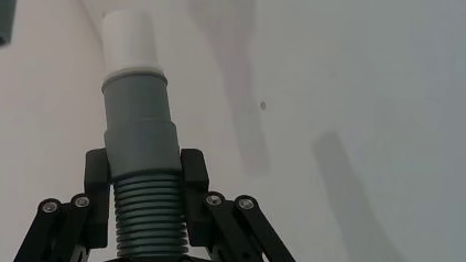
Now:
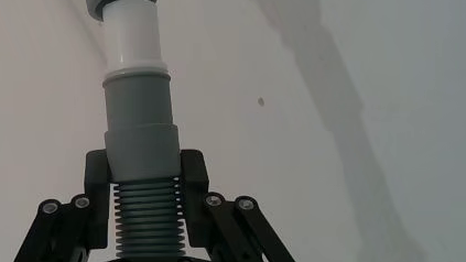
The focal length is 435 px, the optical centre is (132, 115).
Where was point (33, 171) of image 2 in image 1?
[29, 157]
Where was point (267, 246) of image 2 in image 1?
on the gripper
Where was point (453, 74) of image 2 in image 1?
out of view
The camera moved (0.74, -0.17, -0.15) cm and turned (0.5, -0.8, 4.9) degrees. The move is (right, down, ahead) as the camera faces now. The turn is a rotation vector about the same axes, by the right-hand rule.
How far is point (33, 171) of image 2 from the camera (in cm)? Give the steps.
Match in image 1: (29, 157)
Lens distortion: small
Without the rotation = (29, 157) rotated by (-0.5, 0.8, -4.9) degrees = (39, 169)
Disparity in x = 39 - 33 = 6 px, too small to triangulate
Depth ≈ 45.6 cm
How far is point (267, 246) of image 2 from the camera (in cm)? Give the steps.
Match in image 1: it moves with the camera, so can't triangulate
Depth ≈ 13.3 cm
